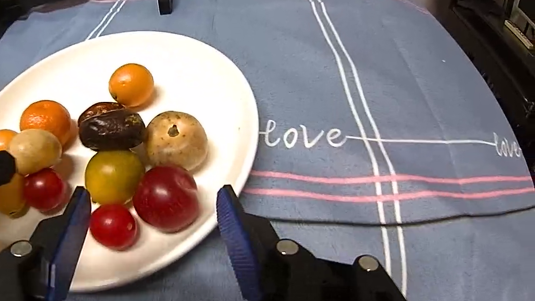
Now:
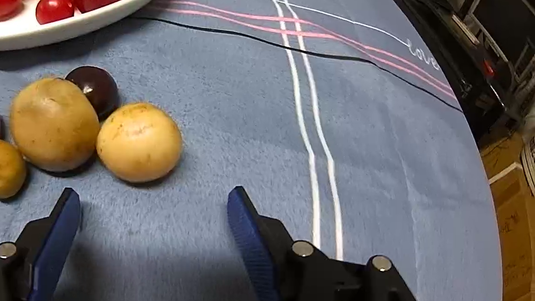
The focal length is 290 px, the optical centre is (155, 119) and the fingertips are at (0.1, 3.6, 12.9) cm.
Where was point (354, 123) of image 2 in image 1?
out of view
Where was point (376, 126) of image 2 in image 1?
[457, 298]
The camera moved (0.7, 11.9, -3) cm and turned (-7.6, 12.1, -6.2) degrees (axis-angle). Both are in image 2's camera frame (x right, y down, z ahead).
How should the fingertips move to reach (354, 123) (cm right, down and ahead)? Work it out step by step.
In image 1: out of view, so can't triangulate
Estimated depth: about 16.1 cm
Right of the camera: about 13.3 cm
Down from the camera: about 0.3 cm
From the fingertips = (right, down, depth) - fingertips = (13.3, 0.3, 16.1) - (0.1, 3.6, 12.9) = (13.2, -3.3, 3.2) cm
Between the fingers? no
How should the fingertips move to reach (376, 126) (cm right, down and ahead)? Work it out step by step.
In image 1: (457, 298)
Lens distortion: too large to triangulate
Estimated depth: about 16.0 cm
Right of the camera: about 15.5 cm
Down from the camera: about 0.5 cm
From the fingertips = (right, down, depth) - fingertips = (15.5, 0.5, 16.0) - (0.1, 3.6, 12.9) = (15.4, -3.1, 3.1) cm
Between the fingers? no
